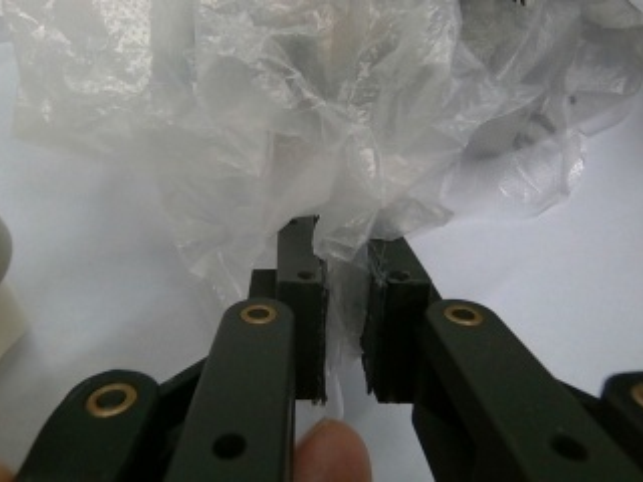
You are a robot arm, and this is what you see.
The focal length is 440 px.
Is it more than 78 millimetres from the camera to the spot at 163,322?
Yes.
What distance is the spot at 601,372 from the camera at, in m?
Approx. 0.124 metres.
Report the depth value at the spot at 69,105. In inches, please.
Approx. 4.8 inches.
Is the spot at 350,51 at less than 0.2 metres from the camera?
Yes.
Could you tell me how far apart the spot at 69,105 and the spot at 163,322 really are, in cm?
Approx. 7.1 centimetres.
